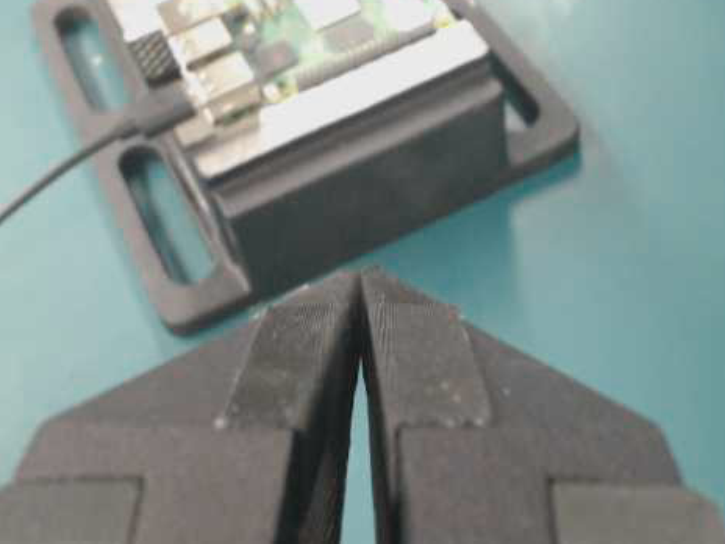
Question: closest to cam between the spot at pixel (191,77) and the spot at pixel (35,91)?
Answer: the spot at pixel (191,77)

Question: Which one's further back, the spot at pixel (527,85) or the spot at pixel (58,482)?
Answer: the spot at pixel (527,85)

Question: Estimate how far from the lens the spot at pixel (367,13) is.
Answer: approx. 36.1 cm

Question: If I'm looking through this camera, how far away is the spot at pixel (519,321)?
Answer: approx. 33.3 cm

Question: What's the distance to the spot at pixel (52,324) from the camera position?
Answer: approx. 35.8 cm

